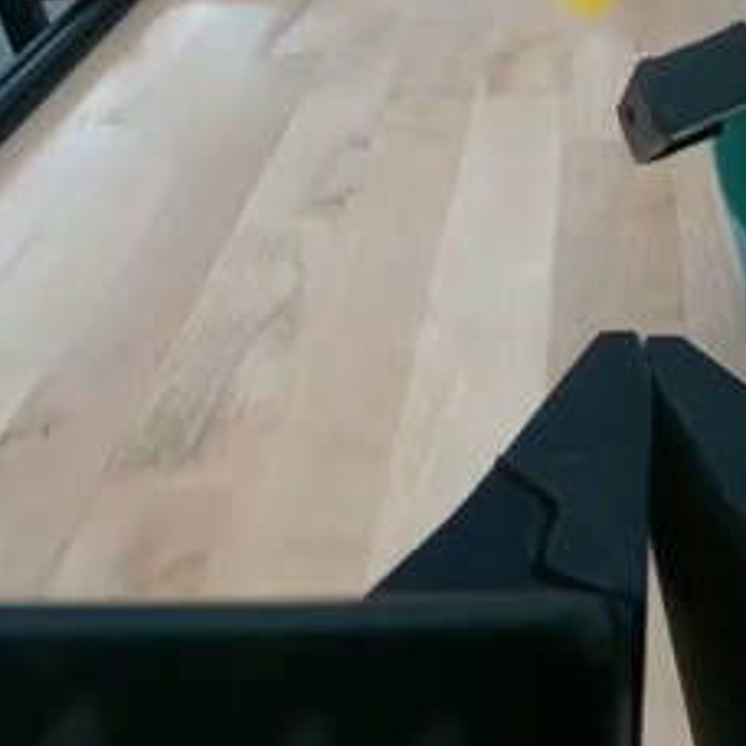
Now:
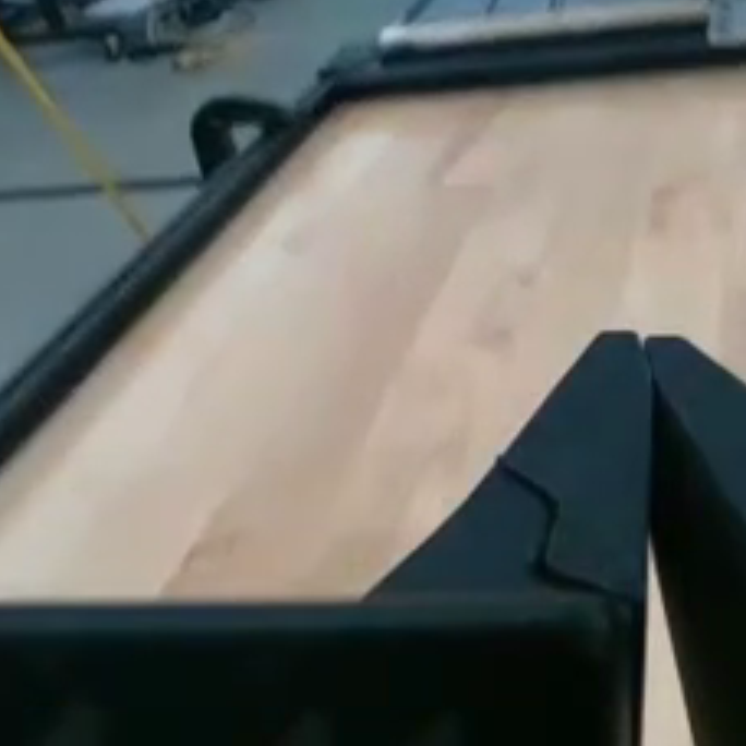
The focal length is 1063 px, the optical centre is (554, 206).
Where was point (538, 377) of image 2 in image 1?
[374, 241]
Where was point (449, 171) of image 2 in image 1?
[281, 39]
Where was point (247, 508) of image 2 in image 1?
[65, 388]
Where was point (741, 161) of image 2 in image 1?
[582, 21]
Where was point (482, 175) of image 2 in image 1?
[316, 42]
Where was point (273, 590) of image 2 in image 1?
[94, 467]
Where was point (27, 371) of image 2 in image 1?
out of view
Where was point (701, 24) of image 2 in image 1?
out of view
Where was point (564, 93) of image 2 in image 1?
out of view
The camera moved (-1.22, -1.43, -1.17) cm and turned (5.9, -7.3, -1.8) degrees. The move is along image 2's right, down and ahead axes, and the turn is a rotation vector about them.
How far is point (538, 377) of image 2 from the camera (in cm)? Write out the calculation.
Match in image 1: (374, 241)
Lens distortion: small
With the camera's turn undone = (374, 241) rotated by (-5.9, 7.3, 1.8) degrees = (508, 347)
Shift in x = 508 - 538 = -30 px
Pixels from centre = 508 - 554 = -46 px
Depth = (focal length * move right - pixels from centre * move ahead) / shift = (1063 * (-1.22) - (-46) * (-1.17)) / (-30) = (-1296.86 - 53.82) / (-30) = -1350.68 / (-30) = 45.0 cm
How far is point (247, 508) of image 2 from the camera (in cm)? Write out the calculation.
Match in image 1: (65, 388)
Lens distortion: small
With the camera's turn undone = (65, 388) rotated by (-5.9, 7.3, 1.8) degrees = (205, 478)
Shift in x = 205 - 247 = -42 px
Pixels from centre = 205 - 554 = -349 px
Depth = (focal length * move right - pixels from centre * move ahead) / shift = (1063 * (-1.22) - (-349) * (-1.17)) / (-42) = (-1296.86 - 408.33) / (-42) = -1705.19 / (-42) = 40.6 cm
